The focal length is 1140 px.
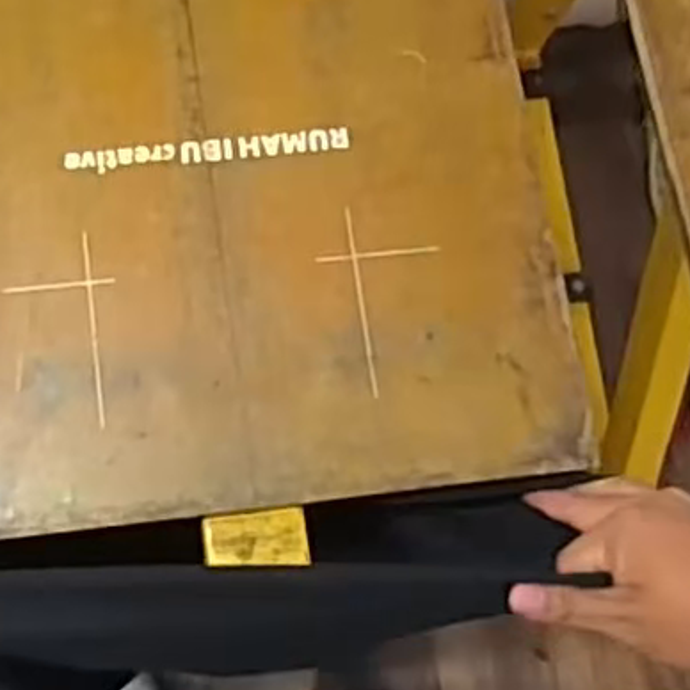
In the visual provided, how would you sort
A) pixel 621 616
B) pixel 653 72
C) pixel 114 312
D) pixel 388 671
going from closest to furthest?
pixel 621 616 → pixel 114 312 → pixel 653 72 → pixel 388 671

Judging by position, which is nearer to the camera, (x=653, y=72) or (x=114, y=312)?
(x=114, y=312)

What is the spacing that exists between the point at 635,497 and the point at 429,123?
25.6 centimetres

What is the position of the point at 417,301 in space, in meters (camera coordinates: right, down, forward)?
(0.041, -0.026, 0.697)

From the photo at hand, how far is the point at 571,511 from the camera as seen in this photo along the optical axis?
0.664 m

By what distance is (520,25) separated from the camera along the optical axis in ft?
4.753

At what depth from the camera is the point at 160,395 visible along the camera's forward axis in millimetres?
654

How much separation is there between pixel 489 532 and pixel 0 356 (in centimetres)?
32.9

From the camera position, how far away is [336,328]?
2.233 feet

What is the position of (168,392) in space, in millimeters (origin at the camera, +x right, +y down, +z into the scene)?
(-103, 27, 655)

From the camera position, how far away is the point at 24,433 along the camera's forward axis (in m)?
0.636

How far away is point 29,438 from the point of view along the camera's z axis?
0.636 m

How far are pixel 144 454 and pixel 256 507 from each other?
7.1 cm

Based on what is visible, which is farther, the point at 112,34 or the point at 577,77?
the point at 577,77

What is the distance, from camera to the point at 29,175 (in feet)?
2.205

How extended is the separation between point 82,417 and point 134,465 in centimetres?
4.1

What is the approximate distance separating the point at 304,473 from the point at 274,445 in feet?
0.077

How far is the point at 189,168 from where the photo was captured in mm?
689

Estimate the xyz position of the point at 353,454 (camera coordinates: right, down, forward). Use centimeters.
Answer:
(0.3, 6.2, 65.8)

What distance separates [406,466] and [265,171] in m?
0.197

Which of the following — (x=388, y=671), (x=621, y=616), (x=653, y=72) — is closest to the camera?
(x=621, y=616)

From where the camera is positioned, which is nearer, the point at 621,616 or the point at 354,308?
the point at 621,616

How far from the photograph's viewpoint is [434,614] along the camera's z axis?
755 mm
